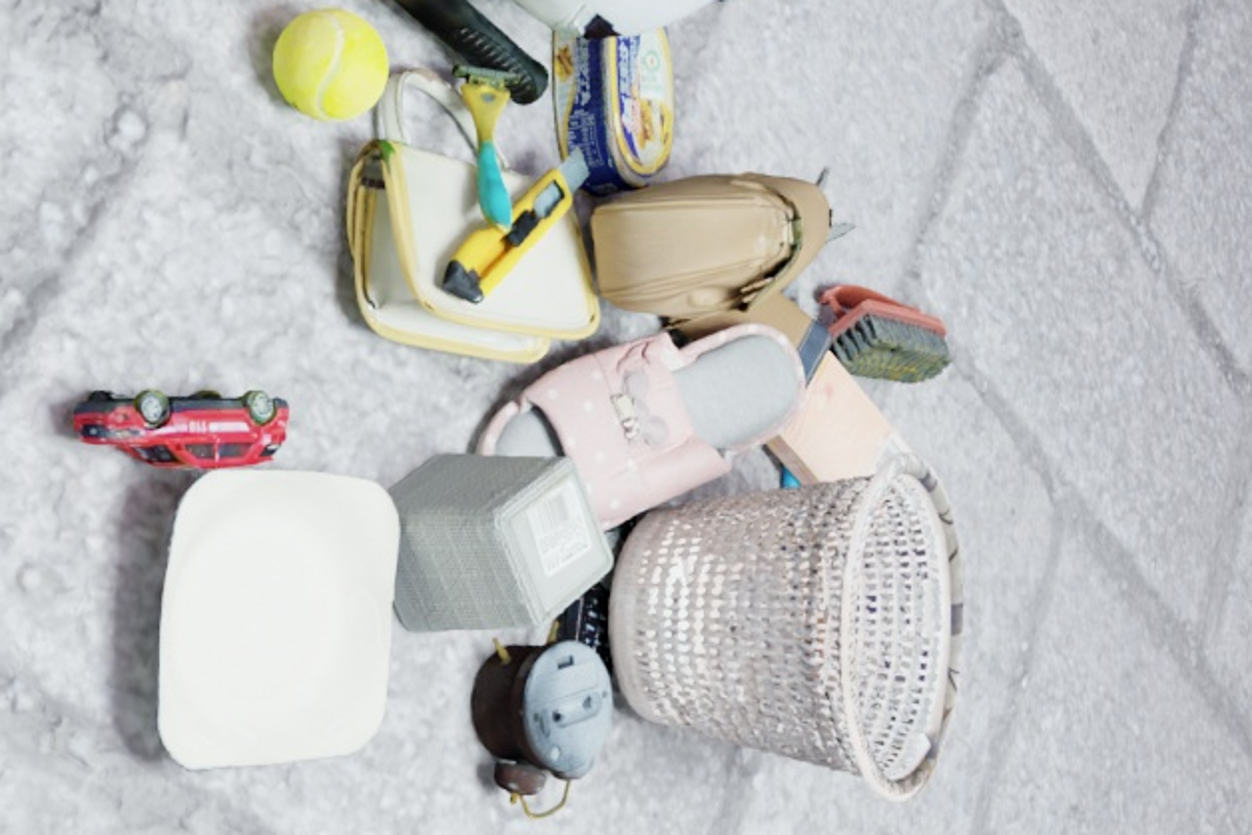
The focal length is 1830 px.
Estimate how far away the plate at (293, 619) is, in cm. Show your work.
Edge pixels: (277, 469), (277, 765)
True size parallel to the image plane ≈ 16.4 cm
Size in the image = 765 - 469 = 296 px
Depth = focal length * true size / size in the image = 1830 * 16.4 / 296 = 101.4 cm
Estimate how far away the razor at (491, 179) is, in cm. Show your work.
Edge pixels: (478, 67), (507, 227)
True size parallel to the image plane ≈ 10.0 cm
Size in the image = sqrt((507 - 478)^2 + (227 - 67)^2) = 163 px
Depth = focal length * true size / size in the image = 1830 * 10.0 / 163 = 112.3 cm
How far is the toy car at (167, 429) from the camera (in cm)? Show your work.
Edge pixels: (70, 421), (288, 427)
True size parallel to the image plane ≈ 11.7 cm
Size in the image = sqrt((288 - 70)^2 + (427 - 421)^2) = 218 px
Depth = focal length * true size / size in the image = 1830 * 11.7 / 218 = 98.2 cm
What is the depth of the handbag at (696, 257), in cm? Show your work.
Edge pixels: (591, 238), (830, 238)
True size parallel to the image plane ≈ 16.1 cm
Size in the image = 830 - 591 = 239 px
Depth = focal length * true size / size in the image = 1830 * 16.1 / 239 = 123.3 cm
